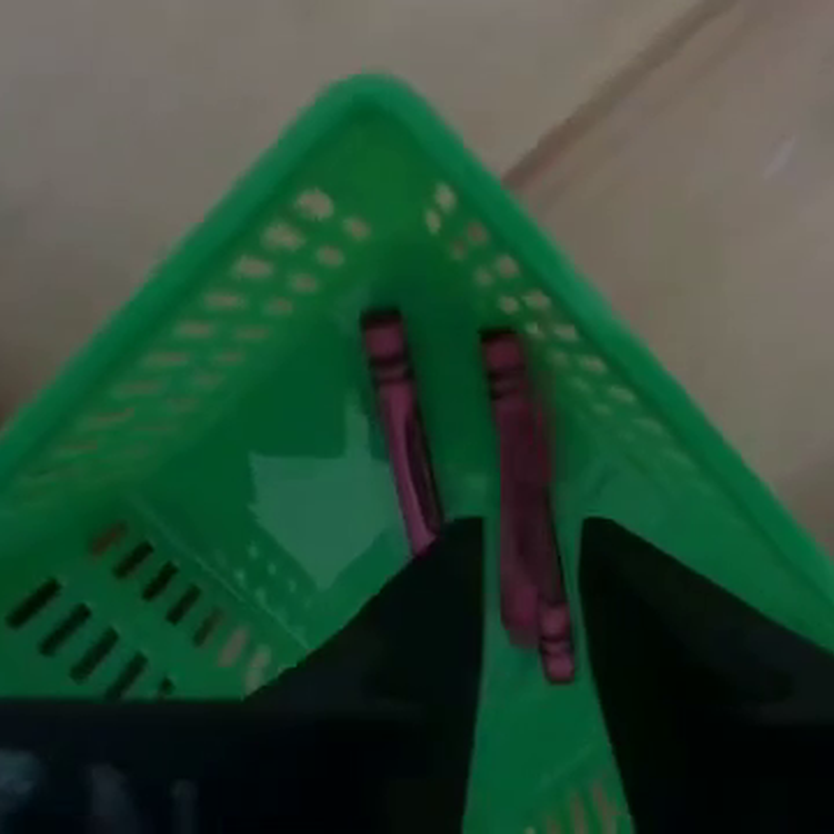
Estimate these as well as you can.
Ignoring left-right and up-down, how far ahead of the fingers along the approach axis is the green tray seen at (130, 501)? 5.1 centimeters
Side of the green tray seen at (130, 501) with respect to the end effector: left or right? left
